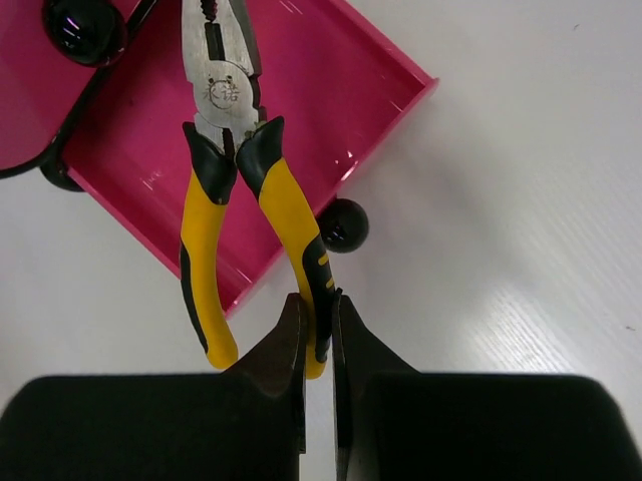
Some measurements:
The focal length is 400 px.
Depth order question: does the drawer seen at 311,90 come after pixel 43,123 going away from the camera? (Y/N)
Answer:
Y
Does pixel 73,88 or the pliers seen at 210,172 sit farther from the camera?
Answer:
pixel 73,88
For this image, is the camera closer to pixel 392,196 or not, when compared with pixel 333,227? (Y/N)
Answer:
N
